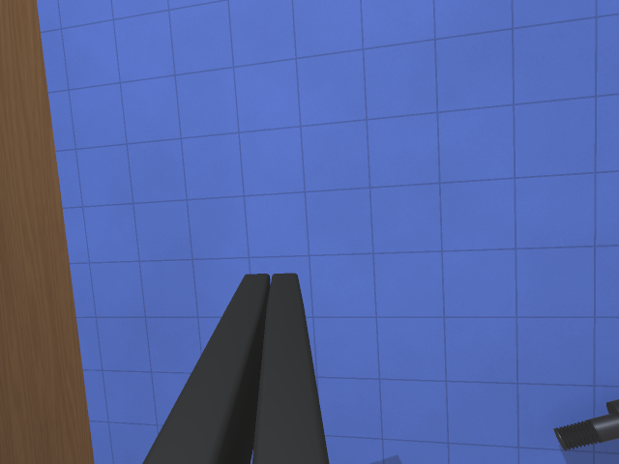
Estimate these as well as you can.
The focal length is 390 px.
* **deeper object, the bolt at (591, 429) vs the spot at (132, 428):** The spot at (132, 428).
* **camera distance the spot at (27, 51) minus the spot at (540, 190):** 1029 mm.
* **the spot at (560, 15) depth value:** 135 mm.
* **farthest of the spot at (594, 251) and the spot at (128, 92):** The spot at (128, 92).
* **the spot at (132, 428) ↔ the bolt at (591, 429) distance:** 196 mm.
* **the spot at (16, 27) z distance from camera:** 1170 mm.
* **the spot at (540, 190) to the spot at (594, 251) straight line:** 29 mm.
